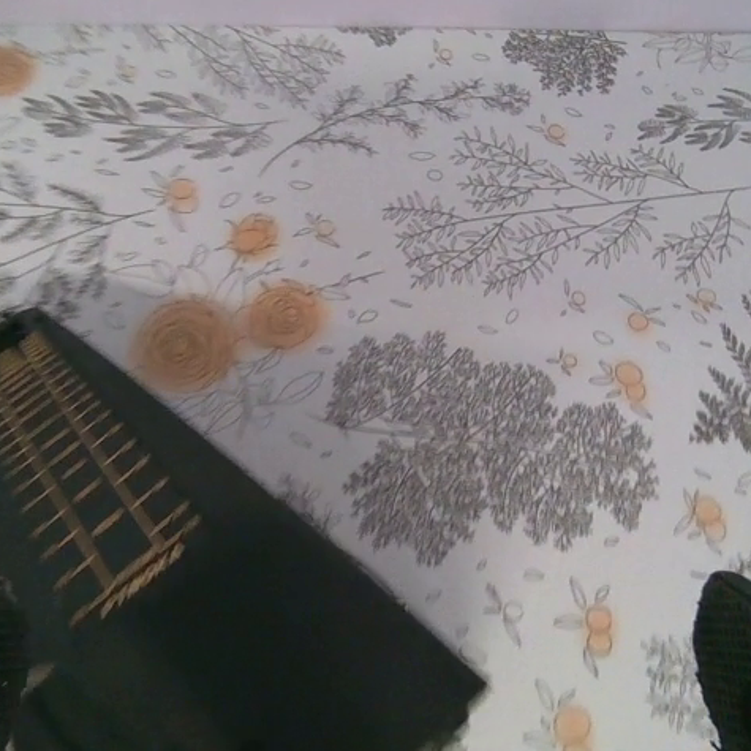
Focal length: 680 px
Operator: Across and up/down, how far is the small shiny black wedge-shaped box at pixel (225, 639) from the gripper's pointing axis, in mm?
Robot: The sideways and vertical offset from the gripper's axis to the small shiny black wedge-shaped box at pixel (225, 639) is 31 mm left and 43 mm down.
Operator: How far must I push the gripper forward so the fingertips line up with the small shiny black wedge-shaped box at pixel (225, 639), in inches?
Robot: It's 1.4 in.
